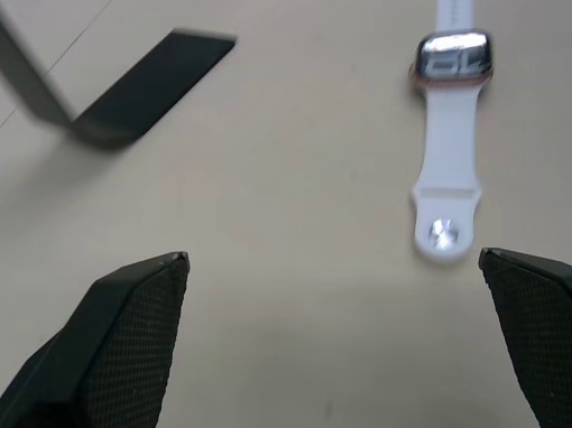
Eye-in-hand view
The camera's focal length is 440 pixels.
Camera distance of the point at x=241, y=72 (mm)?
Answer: 262
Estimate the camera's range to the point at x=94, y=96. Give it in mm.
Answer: 283
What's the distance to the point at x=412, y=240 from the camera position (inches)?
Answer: 6.3
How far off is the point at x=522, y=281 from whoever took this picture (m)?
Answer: 0.084
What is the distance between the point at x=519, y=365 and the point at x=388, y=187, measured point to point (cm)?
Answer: 10.4
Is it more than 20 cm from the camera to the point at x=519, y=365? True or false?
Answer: false
